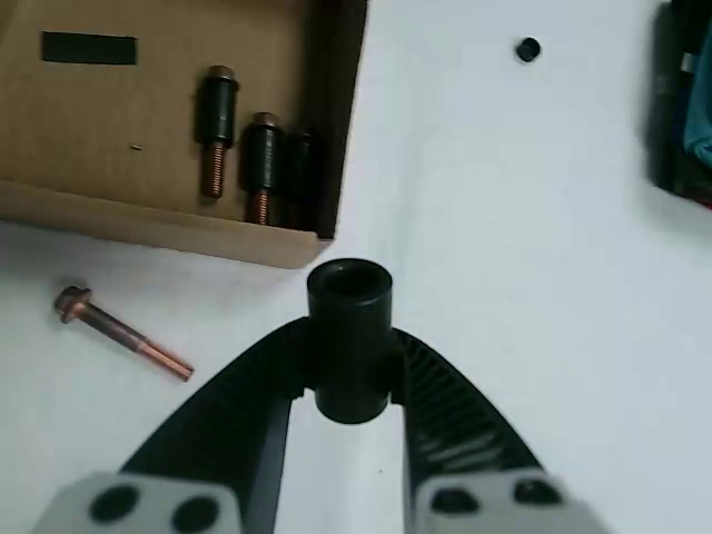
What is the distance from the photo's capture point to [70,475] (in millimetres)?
244

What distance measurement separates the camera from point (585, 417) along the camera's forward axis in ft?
1.008

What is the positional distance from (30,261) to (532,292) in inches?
11.22

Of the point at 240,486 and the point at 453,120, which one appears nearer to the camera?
the point at 240,486

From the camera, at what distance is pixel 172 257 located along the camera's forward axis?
0.275 m

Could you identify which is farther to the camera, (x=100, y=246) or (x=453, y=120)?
(x=453, y=120)

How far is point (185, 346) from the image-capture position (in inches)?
10.51

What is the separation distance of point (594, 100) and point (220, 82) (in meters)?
0.258

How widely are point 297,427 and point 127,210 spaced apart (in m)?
0.139

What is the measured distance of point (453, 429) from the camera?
0.314 ft

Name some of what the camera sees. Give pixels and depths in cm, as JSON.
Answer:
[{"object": "sleeve", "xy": [349, 300], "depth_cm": 11.5}]

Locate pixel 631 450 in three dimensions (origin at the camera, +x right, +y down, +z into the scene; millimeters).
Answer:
(163, 112, 309)

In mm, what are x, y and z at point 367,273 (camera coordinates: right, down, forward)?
(0, 1, 127)

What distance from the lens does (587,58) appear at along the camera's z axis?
0.368m

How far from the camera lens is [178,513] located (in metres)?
0.073

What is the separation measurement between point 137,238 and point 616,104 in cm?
33.4

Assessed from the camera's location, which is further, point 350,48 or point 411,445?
point 350,48

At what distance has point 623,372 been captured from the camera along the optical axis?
320 millimetres
